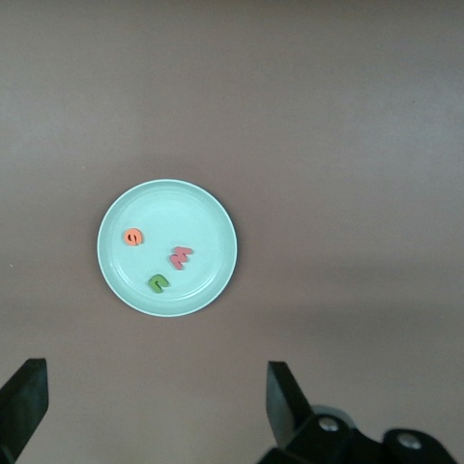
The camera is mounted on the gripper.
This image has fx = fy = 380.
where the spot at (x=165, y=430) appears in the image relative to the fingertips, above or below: below
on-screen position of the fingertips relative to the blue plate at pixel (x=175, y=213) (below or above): below
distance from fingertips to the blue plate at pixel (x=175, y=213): 38.8 centimeters
